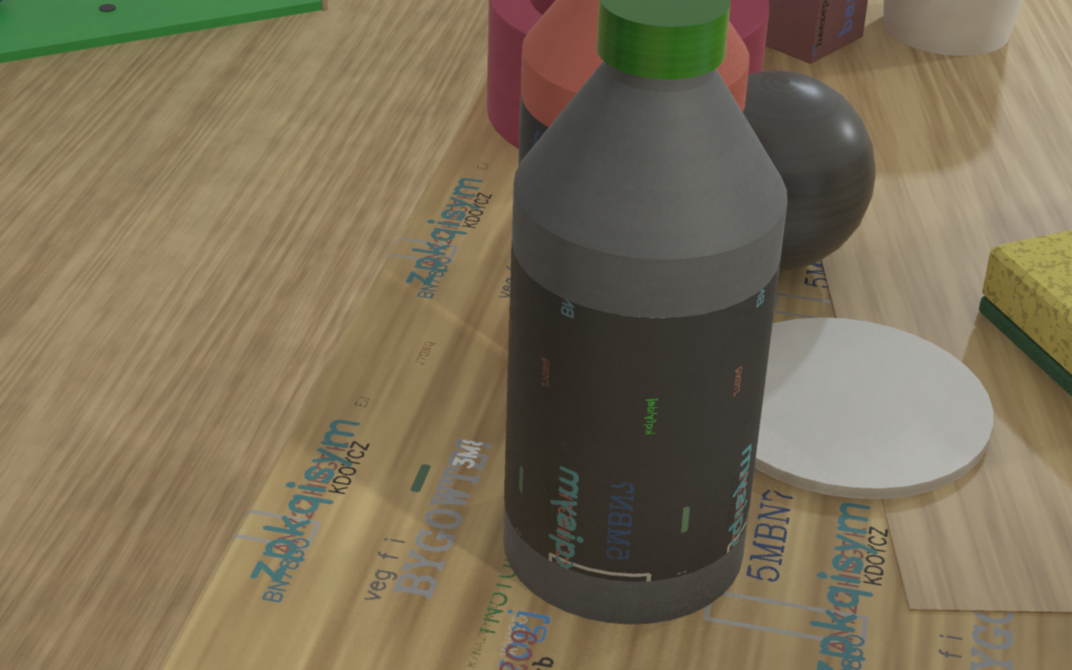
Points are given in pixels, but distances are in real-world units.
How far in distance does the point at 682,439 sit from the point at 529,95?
0.428ft

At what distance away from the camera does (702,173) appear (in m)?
0.431

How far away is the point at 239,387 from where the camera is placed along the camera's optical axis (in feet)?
6.085

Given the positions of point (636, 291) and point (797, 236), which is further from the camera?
point (797, 236)

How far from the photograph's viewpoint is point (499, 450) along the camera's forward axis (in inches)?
21.77

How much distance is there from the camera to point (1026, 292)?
59.3 cm

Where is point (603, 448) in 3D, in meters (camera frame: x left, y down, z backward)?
(-0.017, 0.028, -0.462)

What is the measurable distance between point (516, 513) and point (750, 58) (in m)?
0.258

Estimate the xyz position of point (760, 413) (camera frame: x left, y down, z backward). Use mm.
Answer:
(-58, 20, -483)

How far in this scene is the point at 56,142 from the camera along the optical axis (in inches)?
88.62

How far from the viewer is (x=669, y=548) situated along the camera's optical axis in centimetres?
48.0

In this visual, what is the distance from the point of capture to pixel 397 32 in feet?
8.311

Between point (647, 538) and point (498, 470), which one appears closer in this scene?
point (647, 538)

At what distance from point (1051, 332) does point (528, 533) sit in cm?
19.4

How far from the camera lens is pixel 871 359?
590 mm

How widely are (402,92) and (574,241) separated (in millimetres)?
1982

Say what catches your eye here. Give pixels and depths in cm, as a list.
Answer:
- bottle (640,326): 44.0 cm

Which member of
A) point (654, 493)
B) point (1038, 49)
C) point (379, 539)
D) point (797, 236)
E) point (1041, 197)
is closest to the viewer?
point (654, 493)
